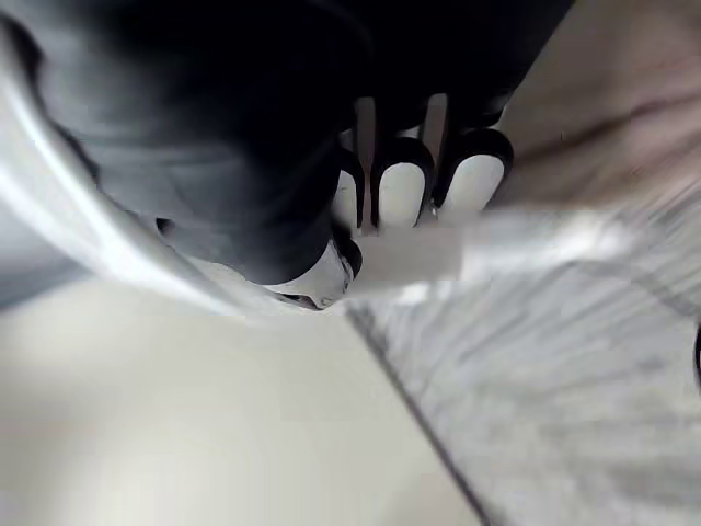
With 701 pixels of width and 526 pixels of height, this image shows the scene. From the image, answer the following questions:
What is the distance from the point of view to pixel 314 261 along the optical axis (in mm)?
91

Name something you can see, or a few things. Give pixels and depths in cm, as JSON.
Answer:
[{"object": "white sheet", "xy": [515, 249], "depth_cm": 20.4}]

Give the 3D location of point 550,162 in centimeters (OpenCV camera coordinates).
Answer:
(11.6, -6.3, 18.5)

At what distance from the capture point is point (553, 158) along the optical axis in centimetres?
18.6

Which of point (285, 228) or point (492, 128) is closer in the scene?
point (285, 228)

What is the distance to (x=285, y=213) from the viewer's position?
0.065m

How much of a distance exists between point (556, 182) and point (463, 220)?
0.278ft

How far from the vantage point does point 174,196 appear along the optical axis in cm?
6.4

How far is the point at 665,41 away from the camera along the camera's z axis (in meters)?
0.170

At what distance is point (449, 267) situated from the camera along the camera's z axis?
0.566ft

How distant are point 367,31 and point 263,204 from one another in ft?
0.126

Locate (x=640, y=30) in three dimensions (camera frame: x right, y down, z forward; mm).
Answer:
(162, -133, 174)

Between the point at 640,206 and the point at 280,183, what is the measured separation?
23.8 centimetres

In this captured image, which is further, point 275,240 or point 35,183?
point 35,183

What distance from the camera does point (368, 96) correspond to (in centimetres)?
7.4

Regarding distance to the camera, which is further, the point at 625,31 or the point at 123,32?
the point at 625,31

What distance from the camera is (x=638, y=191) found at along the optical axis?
22.2cm

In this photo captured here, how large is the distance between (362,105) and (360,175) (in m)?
0.020
